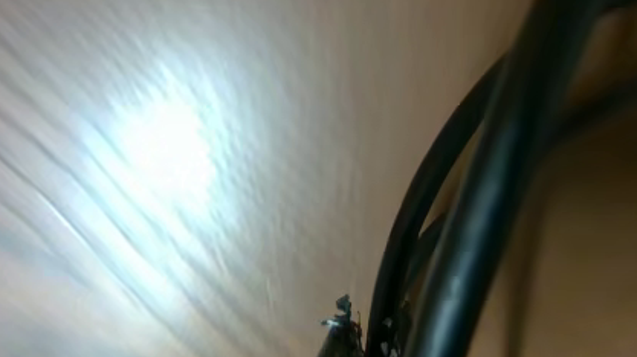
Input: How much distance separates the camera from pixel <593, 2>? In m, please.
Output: 0.068 meters.
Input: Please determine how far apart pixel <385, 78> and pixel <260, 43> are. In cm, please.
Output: Around 3.0 centimeters, point to point.
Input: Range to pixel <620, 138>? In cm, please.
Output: Roughly 11.3 centimeters from the viewpoint.
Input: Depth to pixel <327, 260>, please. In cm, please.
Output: 13.3 centimeters from the camera.
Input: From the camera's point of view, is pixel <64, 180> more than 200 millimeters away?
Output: No
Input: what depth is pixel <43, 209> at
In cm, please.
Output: Maybe 14.0 centimeters.
